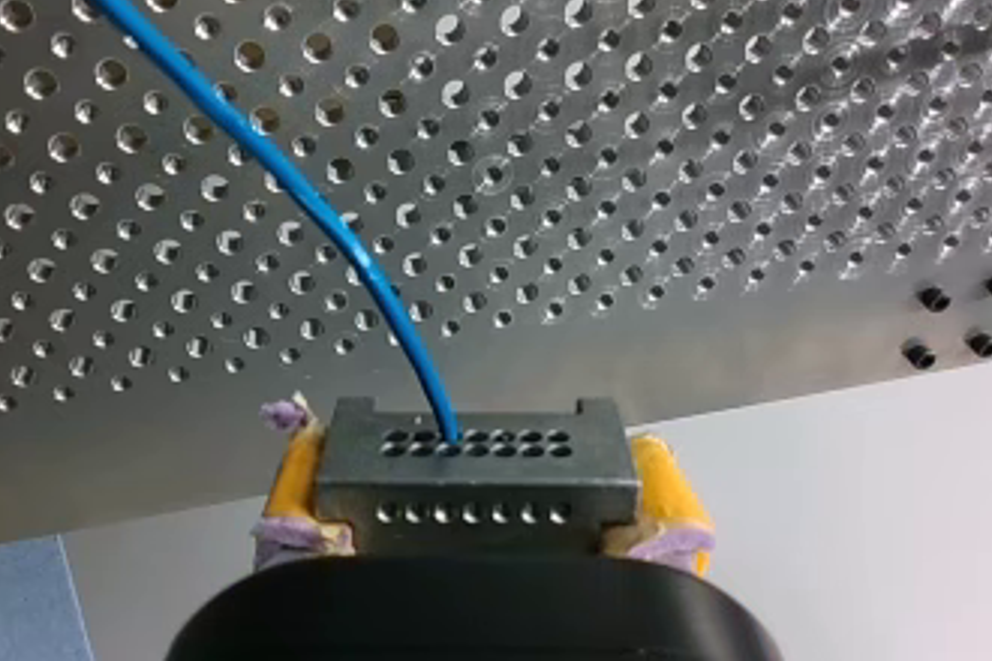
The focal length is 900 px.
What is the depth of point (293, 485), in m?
0.129
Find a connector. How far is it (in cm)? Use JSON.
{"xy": [473, 467], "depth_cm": 12.5}
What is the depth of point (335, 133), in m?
0.287
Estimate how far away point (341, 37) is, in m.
0.270
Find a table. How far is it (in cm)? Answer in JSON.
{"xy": [762, 166], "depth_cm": 32.2}
